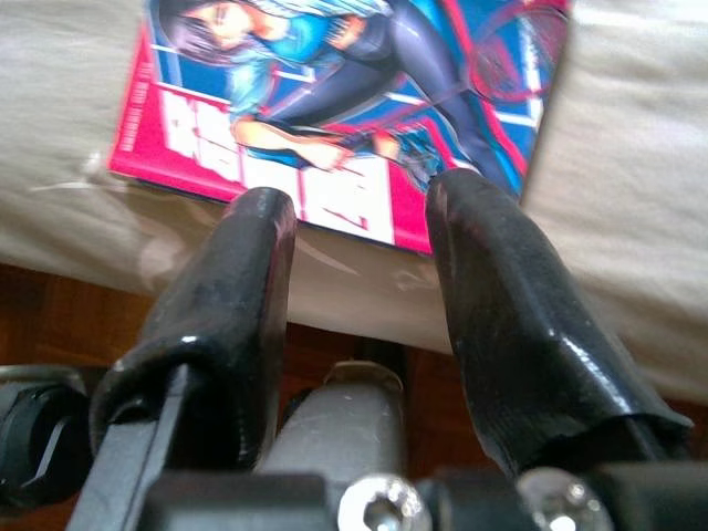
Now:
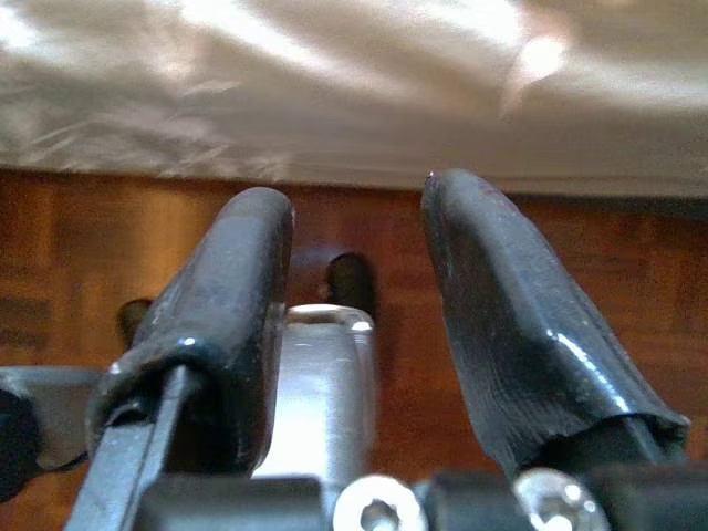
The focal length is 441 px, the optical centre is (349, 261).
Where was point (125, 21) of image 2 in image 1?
out of view
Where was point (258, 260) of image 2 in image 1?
on the gripper
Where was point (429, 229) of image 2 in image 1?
on the gripper
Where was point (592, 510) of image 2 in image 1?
on the gripper
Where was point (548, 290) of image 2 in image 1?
on the gripper
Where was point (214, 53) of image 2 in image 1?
out of view
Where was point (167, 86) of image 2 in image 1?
out of view
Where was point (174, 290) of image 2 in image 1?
on the gripper
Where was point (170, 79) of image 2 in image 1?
out of view
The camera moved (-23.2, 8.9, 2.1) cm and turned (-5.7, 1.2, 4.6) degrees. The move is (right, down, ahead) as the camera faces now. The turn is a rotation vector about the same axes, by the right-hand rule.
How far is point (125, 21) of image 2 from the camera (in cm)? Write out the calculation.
In image 1: out of view, so can't triangulate
Depth ≈ 24.0 cm
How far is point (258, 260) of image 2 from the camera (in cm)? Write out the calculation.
In image 1: it moves with the camera, so can't triangulate
Depth ≈ 6.5 cm
